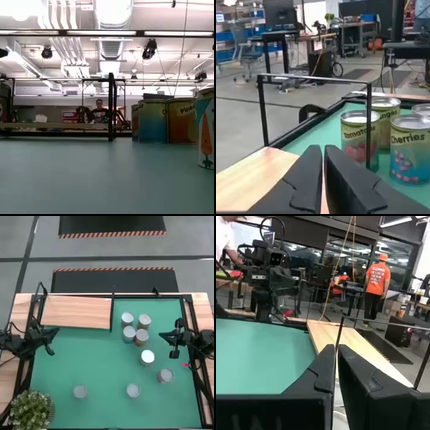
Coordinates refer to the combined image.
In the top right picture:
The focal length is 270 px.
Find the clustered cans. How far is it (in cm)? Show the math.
Pixel: (412, 148)
Edges: (412, 183), (413, 113)
Span in pixels = sqrt((413 - 412)**2 + (183 - 113)**2) = 70 px
True span ~ 11.1 cm
Depth = focal length * true span / span in pixels = 270 * 11.1 / 70 = 42.8 cm
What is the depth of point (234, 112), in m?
3.638
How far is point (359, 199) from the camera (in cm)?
6.3
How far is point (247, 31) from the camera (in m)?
5.706
